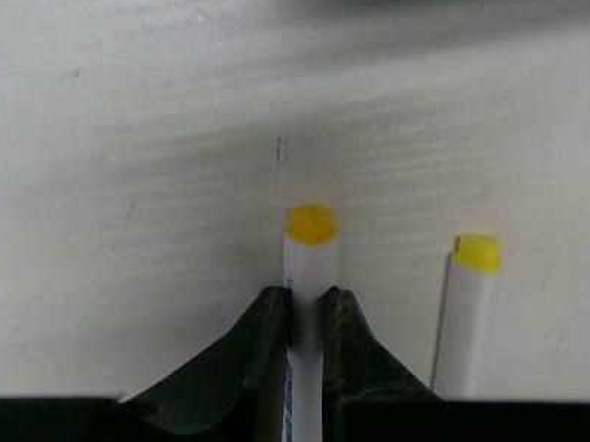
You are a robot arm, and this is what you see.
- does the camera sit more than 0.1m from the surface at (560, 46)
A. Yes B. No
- A
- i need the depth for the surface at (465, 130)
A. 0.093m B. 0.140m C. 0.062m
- B
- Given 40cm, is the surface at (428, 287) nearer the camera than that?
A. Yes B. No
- A
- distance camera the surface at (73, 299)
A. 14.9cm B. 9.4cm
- A
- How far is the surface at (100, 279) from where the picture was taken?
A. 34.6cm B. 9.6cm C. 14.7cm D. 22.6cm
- C
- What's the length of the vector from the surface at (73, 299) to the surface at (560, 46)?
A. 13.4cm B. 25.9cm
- A
